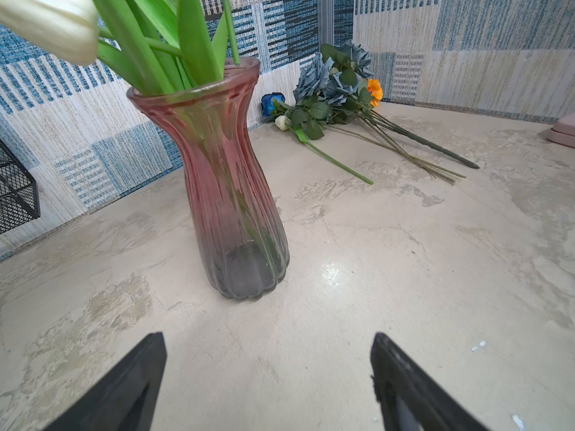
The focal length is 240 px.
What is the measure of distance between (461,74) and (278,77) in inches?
17.46

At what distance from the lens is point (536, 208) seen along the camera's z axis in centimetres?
33.5

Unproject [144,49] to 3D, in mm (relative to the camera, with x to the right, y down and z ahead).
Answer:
(-75, -81, 117)

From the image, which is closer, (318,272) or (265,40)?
(318,272)

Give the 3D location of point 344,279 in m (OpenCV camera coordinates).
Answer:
(0.064, 0.069, 0.287)

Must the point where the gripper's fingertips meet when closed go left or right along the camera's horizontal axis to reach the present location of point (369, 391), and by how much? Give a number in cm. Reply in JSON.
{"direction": "right", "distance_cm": 7.6}

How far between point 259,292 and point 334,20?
0.776 metres

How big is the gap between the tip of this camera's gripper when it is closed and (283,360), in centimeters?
15.8

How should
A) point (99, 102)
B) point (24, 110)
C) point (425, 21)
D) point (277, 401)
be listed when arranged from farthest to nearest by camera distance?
point (425, 21), point (99, 102), point (24, 110), point (277, 401)

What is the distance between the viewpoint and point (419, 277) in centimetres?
28.0

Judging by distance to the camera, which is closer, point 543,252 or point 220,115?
point 220,115

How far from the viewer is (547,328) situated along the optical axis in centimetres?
23.4

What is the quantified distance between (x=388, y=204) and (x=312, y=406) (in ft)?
0.870

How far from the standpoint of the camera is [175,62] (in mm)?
143

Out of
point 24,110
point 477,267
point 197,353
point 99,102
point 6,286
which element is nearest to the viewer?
point 197,353

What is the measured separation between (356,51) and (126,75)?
0.511 meters

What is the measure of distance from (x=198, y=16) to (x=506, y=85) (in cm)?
66.5

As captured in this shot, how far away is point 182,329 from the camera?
261mm

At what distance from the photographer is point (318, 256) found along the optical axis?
0.316m

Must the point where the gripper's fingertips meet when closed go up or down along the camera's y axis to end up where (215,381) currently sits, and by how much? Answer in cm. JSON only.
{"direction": "down", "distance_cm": 9.6}

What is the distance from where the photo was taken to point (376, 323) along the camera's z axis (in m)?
0.249

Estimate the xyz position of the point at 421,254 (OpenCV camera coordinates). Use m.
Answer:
(0.156, 0.042, 0.302)

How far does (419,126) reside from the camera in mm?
538

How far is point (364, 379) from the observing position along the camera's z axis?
0.709ft

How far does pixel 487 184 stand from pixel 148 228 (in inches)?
20.86

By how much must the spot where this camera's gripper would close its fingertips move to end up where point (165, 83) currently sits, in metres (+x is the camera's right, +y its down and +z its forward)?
(-0.065, -0.124, 0.044)

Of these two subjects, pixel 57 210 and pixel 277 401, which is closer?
pixel 277 401
